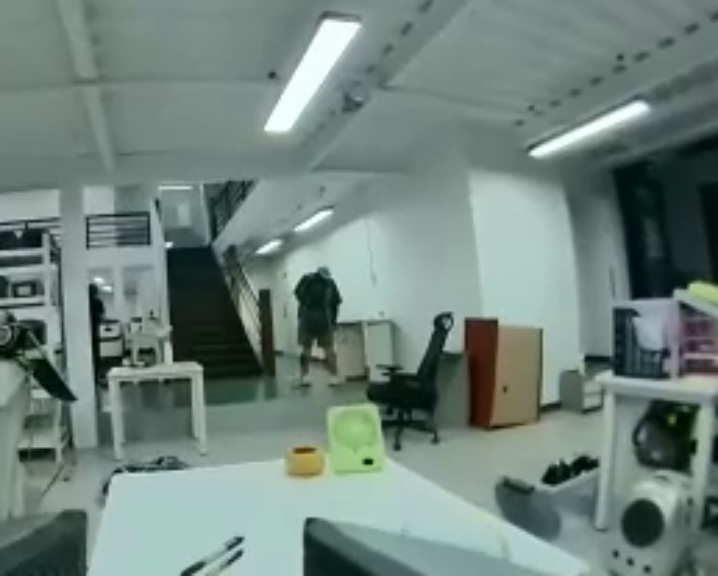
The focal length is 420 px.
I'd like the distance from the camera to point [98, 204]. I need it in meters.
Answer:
4.11
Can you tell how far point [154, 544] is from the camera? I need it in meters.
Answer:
0.58
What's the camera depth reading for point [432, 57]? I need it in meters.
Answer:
2.96
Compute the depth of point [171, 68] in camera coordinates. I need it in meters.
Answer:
2.46
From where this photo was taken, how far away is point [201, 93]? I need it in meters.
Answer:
2.86
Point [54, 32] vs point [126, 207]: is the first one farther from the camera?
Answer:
No.
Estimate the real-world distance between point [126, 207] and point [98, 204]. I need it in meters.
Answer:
0.33
